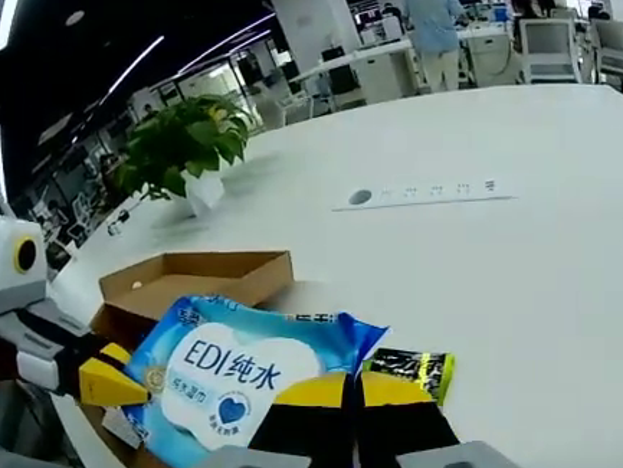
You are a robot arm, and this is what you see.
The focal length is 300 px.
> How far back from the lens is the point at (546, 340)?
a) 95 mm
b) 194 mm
b) 194 mm
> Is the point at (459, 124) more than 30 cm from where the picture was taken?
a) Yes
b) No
a) Yes
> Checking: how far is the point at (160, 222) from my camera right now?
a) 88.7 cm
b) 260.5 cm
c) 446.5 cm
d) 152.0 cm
a) 88.7 cm
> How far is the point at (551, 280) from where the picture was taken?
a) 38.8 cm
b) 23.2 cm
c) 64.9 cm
b) 23.2 cm
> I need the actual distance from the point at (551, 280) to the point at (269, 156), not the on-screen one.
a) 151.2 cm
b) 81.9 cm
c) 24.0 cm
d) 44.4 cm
b) 81.9 cm
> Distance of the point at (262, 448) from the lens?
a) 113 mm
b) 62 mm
b) 62 mm
